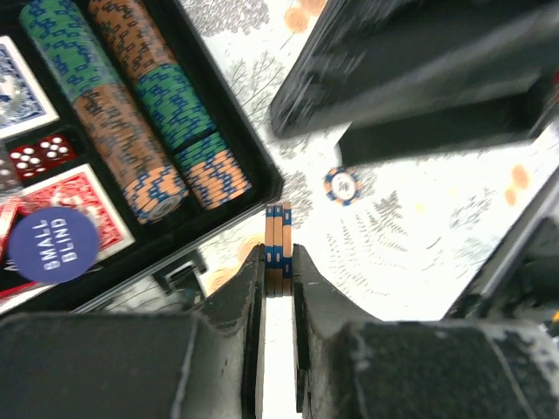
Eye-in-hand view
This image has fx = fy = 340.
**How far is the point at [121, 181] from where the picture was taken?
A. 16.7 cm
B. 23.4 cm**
B

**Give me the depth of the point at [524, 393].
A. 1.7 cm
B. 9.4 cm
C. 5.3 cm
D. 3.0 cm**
D

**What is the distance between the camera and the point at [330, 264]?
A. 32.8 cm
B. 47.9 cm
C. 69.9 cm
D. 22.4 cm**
A

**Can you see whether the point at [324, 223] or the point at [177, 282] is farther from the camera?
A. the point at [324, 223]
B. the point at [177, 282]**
A

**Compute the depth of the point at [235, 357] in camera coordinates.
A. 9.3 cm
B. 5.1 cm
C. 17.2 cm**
B

